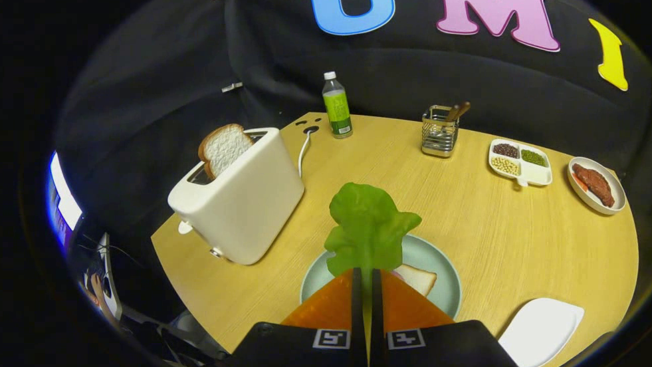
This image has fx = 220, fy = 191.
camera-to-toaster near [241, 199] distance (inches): 11.3
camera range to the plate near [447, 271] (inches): 8.5
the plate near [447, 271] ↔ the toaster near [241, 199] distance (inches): 11.4
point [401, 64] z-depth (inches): 20.4
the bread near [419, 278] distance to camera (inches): 8.6
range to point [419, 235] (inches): 11.8
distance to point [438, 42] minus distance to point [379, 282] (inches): 11.2
